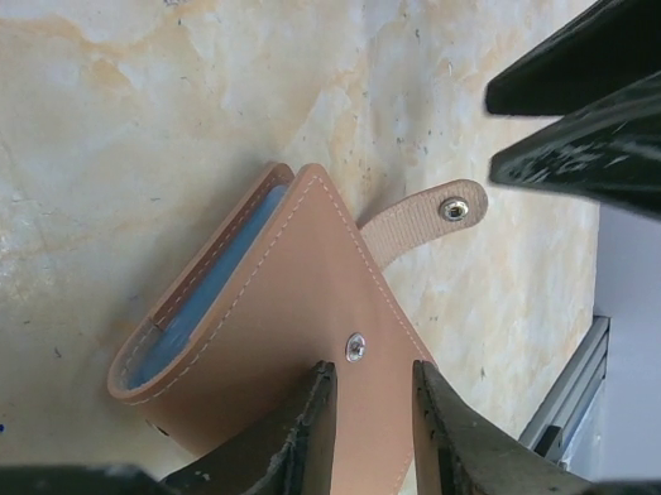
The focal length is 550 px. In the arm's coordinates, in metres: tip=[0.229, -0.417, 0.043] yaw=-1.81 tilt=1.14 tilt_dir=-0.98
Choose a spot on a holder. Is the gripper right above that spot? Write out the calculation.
Holder: at (296, 304)
Where the gripper would land: (284, 358)
Error right in the picture ≈ -0.018 m, ignoring height (the point only appears right of the landing spot because of the viewpoint)
Error up in the picture ≈ 0.020 m
Picture right, in the arm's axes = (cos(yaw), sin(yaw)) = (cos(-1.81), sin(-1.81)) = (-0.237, -0.972)
Picture up, in the arm's axes = (-sin(yaw), cos(yaw)) = (0.972, -0.237)
Move = error right * picture right + error up * picture up = -0.018 * (-0.237, -0.972) + 0.020 * (0.972, -0.237) = (0.024, 0.013) m
Goal = tip + move = (0.229, -0.417) + (0.024, 0.013) = (0.253, -0.404) m
Distance to move = sqrt(0.024^2 + 0.013^2) = 0.027 m
Lined up (within 0.02 m)? 0.027 >= 0.02, so no
